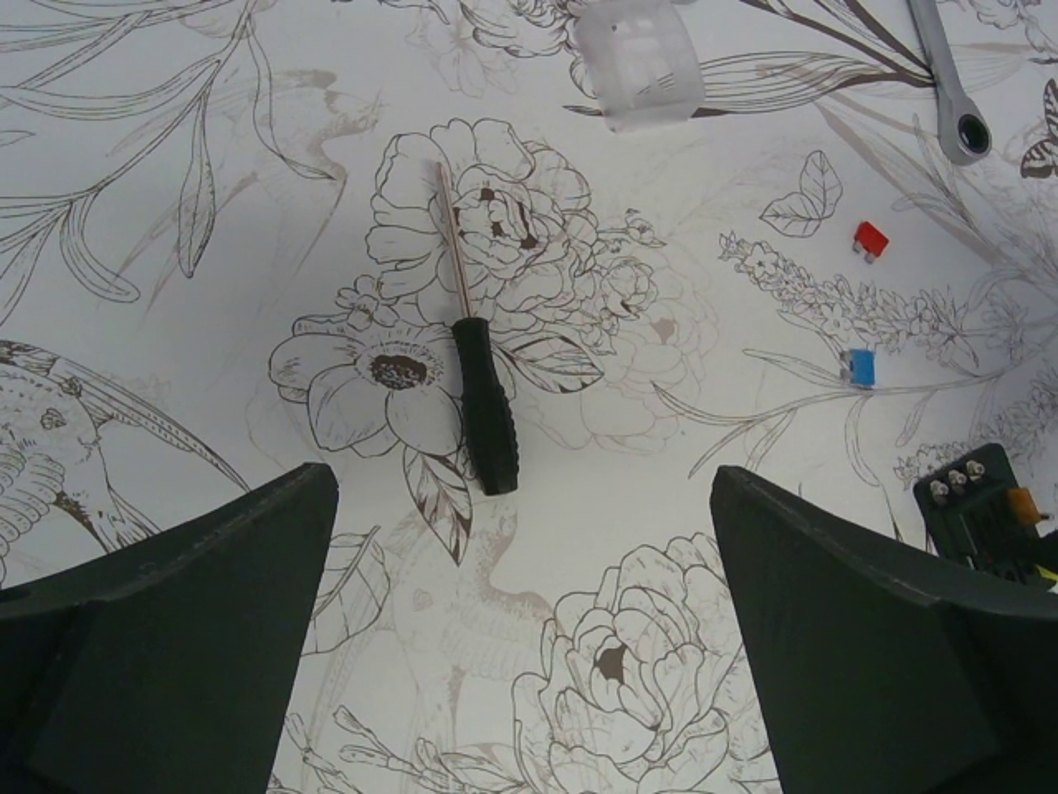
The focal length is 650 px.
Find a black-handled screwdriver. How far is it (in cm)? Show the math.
Position in the image: (486, 409)
Edge pixels: (437, 168), (502, 494)
Apparent size = √((502 - 437)² + (494 - 168)²) = 332 px
True size ≈ 14.8 cm
Depth = focal length · true size / apparent size = 650 · 14.8 / 332 = 29.0 cm
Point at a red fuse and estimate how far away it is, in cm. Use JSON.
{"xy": [868, 240], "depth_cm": 36.2}
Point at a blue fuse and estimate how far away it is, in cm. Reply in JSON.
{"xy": [857, 363], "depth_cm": 34.5}
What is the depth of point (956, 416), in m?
0.364
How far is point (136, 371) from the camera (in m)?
0.239
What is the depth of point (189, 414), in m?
0.242
